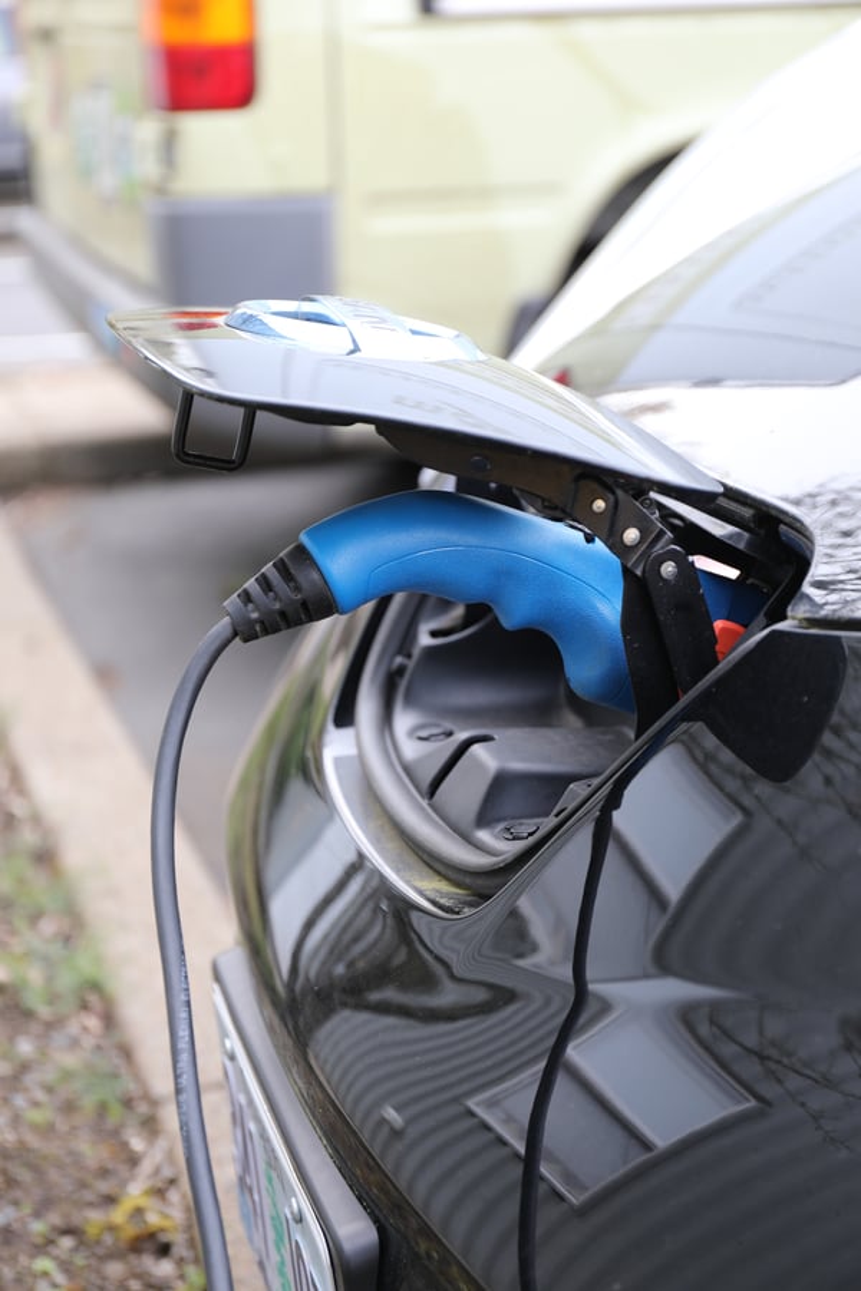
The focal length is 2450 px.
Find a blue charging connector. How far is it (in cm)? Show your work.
Pixel: (455, 571)
Opposite edges: (283, 554), (619, 600)
Size in the image = sqrt((619 - 283)^2 + (600 - 554)^2) = 339 px
True size ≈ 16.5 cm
Depth = focal length * true size / size in the image = 2450 * 16.5 / 339 = 119.2 cm
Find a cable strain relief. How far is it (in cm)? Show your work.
Pixel: (281, 597)
Opposite edges: (233, 623), (322, 574)
Size in the image = sqrt((322 - 233)^2 + (623 - 574)^2) = 102 px
True size ≈ 4.9 cm
Depth = focal length * true size / size in the image = 2450 * 4.9 / 102 = 117.7 cm
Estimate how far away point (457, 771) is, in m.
1.324
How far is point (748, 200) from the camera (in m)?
1.503
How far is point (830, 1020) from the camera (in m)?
1.038
